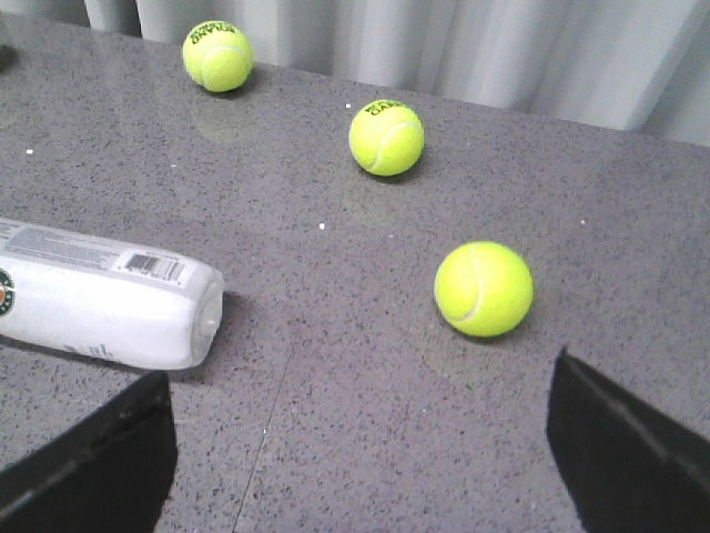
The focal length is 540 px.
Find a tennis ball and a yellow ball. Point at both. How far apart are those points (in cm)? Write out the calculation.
Tennis ball: pixel (484, 291), depth ≈ 36.1 cm
Yellow ball: pixel (217, 56), depth ≈ 53.8 cm
Gap across the image ≈ 30.9 cm
Depth gap = 53.8 - 36.1 = 17.7 cm
Straight-line distance = √(gap across the image² + depth gap²) = √(30.9² + 17.7²) = 35.6 cm
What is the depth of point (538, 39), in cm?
57.8
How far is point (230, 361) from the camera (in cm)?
36.8
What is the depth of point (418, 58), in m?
0.628
